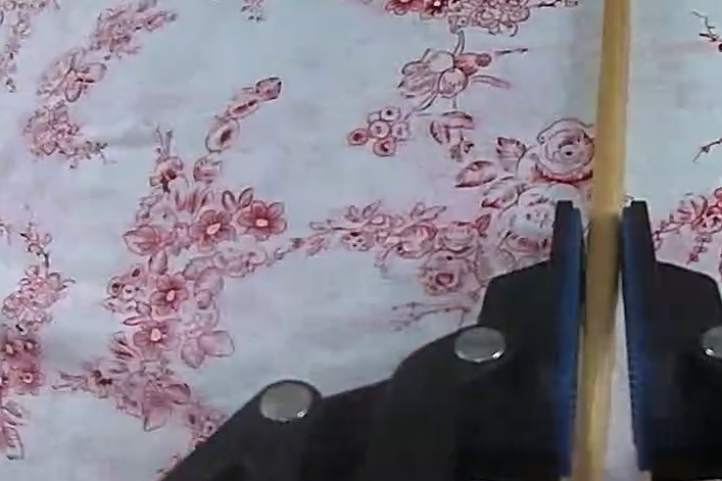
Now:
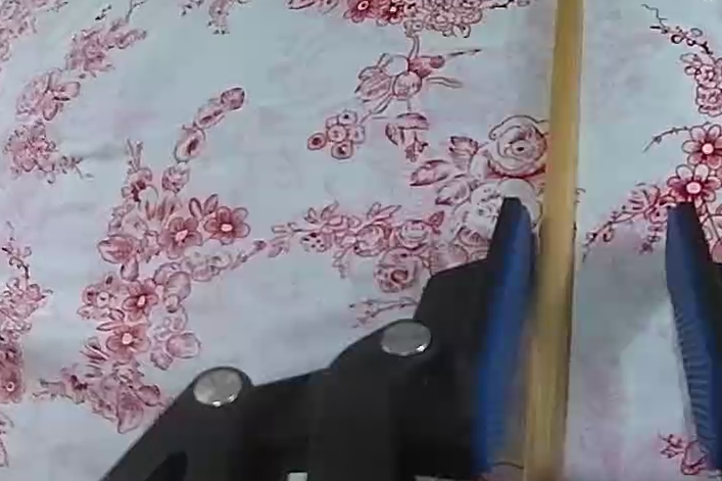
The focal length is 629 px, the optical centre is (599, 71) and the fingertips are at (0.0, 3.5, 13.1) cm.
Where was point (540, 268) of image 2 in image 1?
[588, 275]
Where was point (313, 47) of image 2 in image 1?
[352, 38]
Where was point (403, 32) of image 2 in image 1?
[448, 27]
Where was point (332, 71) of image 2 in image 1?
[373, 65]
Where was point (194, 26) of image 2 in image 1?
[227, 10]
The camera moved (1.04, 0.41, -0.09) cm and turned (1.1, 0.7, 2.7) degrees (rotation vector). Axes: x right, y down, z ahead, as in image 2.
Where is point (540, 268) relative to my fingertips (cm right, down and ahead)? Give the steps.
In image 1: (588, 275)
Lens distortion: small
Without the rotation = (588, 275) rotated by (-1.1, -0.7, -2.7) degrees = (590, 289)
Disparity in x = 590 − 540 = 50 px
Pixels from centre = 590 − 599 = -9 px
Depth = (focal length × move right − pixels from centre × move ahead) ÷ disparity = (629 × 1.04 − (-9) × (-0.09)) ÷ 50 = (654.16 − 0.81) ÷ 50 = 653.35 ÷ 50 = 13.1 cm
Right of the camera ≈ -1.3 cm
Down from the camera ≈ 4.3 cm
Offset = (right, down, depth) − fingertips = (-1.3, 4.3, 13.1) − (0.0, 3.5, 13.1) = (-1.3, 0.8, 0.0) cm
Between the fingers? yes
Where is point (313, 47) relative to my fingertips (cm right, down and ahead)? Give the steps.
In image 1: (352, 38)
Lens distortion: too large to triangulate
Estimated depth ≈ 16.0 cm
Right of the camera ≈ -7.9 cm
Down from the camera ≈ -0.6 cm
Offset = (right, down, depth) − fingertips = (-7.9, -0.6, 16.0) − (0.0, 3.5, 13.1) = (-7.9, -4.1, 2.9) cm
Between the fingers? no
